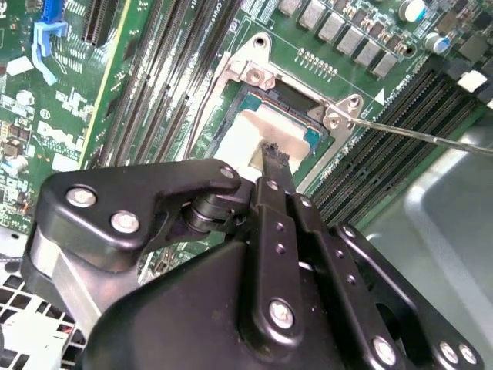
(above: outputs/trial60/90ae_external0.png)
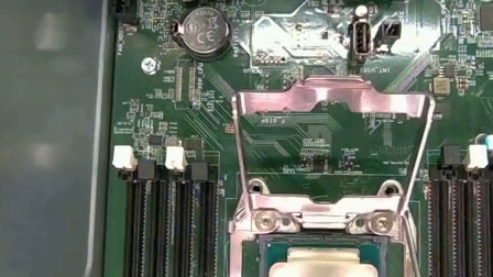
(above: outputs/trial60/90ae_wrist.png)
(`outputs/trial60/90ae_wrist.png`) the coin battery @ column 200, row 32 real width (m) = 0.022
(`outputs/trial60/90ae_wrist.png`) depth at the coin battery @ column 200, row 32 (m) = 0.181
